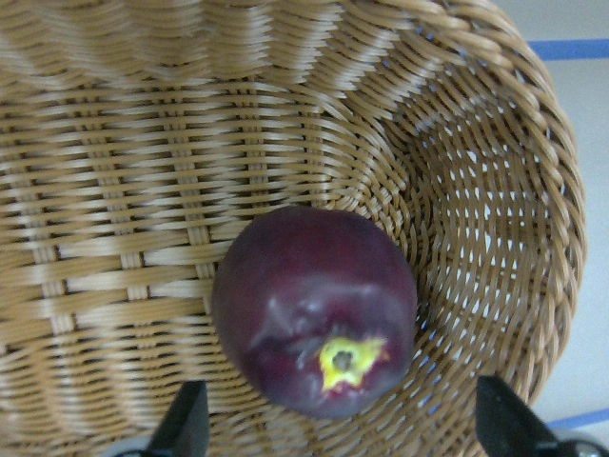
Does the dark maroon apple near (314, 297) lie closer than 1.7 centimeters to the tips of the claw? No.
